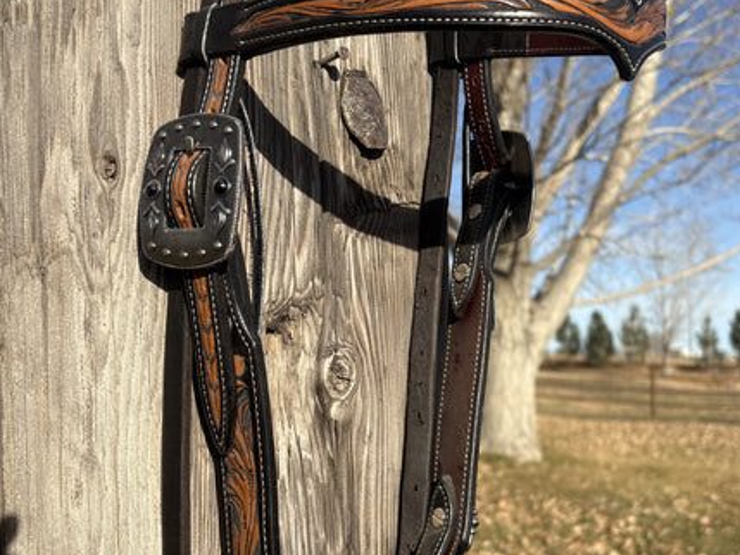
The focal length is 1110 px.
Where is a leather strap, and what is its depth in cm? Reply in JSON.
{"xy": [449, 6], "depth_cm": 44.3}
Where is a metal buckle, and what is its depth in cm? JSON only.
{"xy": [214, 192], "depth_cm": 48.1}
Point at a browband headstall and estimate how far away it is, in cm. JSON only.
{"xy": [221, 169], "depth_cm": 48.1}
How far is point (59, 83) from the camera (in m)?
0.506
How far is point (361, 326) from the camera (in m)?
0.590
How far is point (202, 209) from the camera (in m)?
0.487
